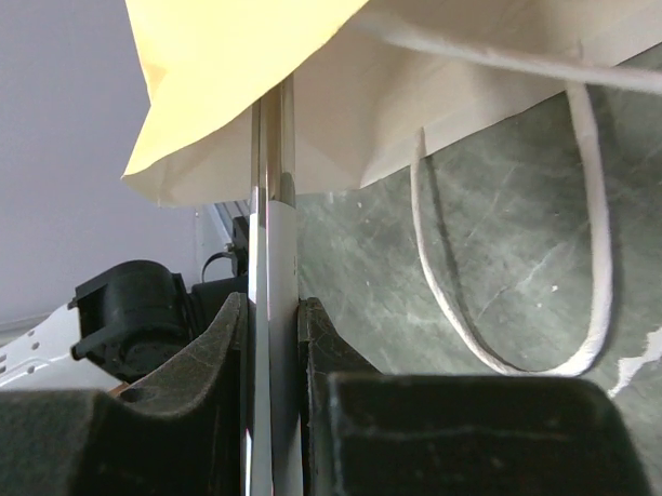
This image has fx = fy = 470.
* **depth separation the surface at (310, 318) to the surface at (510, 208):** 5.2cm
